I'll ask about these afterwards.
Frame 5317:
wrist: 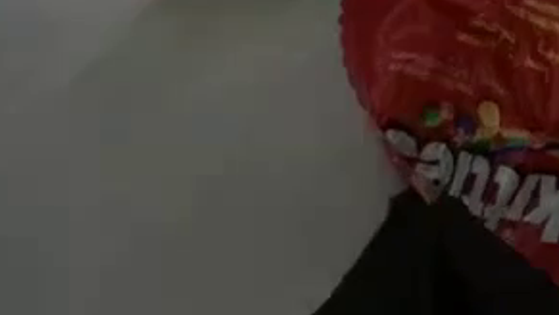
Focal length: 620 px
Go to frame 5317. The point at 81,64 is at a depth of 6 inches.
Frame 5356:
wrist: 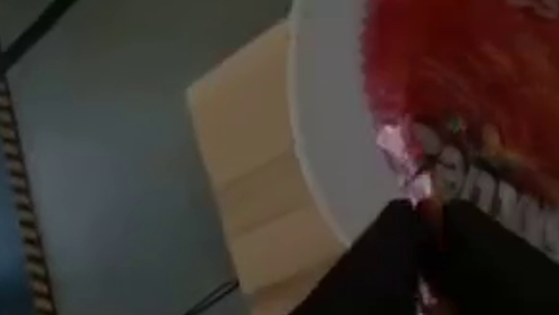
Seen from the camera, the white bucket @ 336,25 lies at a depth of 8 inches.
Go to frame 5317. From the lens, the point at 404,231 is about 4 inches away.
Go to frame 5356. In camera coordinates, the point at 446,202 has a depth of 4 inches.
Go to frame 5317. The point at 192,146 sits 6 inches from the camera.
